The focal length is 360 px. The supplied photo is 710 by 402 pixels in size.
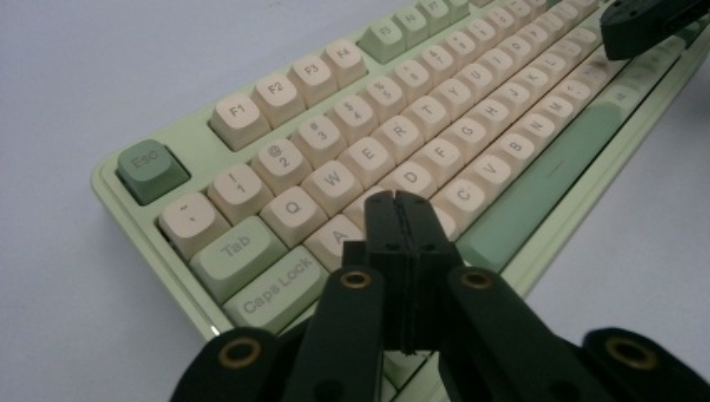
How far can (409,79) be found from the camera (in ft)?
0.544

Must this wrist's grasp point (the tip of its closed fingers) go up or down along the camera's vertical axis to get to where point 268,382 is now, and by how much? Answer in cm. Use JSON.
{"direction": "down", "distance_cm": 2.0}

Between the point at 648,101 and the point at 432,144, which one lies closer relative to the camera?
the point at 432,144

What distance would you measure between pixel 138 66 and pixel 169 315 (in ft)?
0.495

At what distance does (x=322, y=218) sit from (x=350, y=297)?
70 millimetres

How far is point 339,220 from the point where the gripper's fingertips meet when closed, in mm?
22

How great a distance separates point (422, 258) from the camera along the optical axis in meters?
0.075

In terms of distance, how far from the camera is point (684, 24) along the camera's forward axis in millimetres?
163

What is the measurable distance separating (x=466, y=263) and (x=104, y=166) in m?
0.135

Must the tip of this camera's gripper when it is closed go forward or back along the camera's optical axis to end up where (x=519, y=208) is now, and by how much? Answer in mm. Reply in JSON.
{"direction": "forward", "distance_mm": 27}

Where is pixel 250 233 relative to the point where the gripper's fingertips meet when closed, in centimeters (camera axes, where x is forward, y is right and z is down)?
(0.7, -4.5, 0.3)

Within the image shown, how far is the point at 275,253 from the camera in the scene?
4.81 inches

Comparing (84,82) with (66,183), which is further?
(84,82)

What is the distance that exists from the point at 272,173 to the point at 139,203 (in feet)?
0.157

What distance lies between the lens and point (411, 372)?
0.099m

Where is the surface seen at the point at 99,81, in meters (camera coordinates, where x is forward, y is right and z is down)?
(0.198, -0.141, -0.066)

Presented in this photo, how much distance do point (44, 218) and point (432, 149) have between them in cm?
16.6

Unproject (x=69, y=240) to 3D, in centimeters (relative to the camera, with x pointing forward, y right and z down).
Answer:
(14.8, -11.7, 1.6)

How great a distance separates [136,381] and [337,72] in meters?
0.143

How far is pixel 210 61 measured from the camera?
21.3 cm

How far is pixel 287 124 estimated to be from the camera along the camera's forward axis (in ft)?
0.500

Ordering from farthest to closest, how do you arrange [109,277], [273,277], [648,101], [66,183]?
[648,101] > [66,183] > [109,277] > [273,277]

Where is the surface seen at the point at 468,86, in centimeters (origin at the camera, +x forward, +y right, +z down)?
(17.4, 5.4, -5.5)

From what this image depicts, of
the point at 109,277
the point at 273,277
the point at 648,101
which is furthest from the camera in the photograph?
the point at 648,101

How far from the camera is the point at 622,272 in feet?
0.523

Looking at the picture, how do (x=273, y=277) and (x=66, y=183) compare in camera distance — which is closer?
(x=273, y=277)

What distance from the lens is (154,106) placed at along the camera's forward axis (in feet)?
0.628
